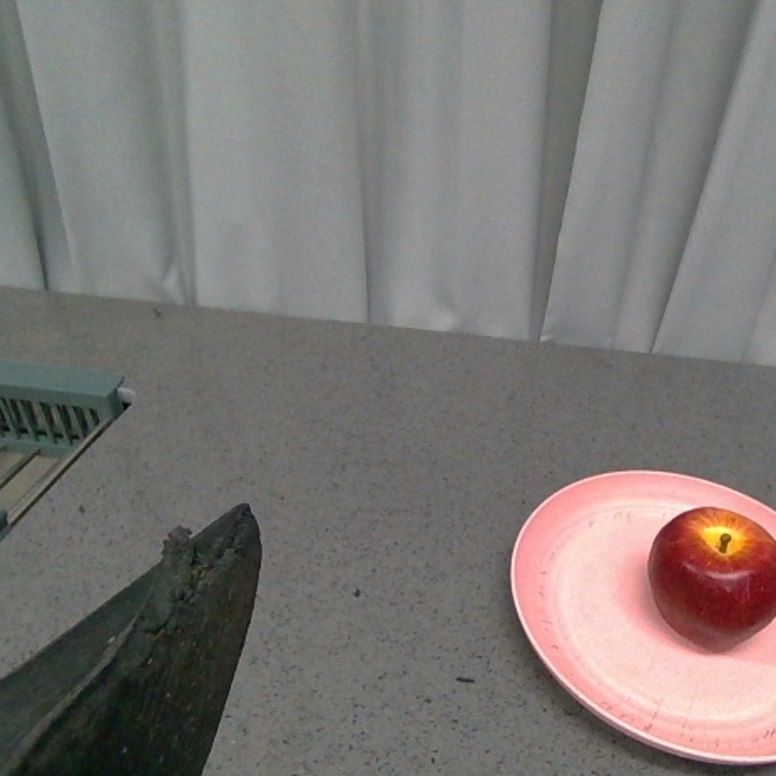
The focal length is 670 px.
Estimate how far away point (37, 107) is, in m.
0.697
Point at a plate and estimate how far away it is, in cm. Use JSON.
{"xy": [770, 699], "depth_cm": 39.1}
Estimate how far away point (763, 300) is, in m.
0.711
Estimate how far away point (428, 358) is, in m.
0.713
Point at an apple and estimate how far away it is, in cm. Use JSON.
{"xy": [718, 572], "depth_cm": 38.4}
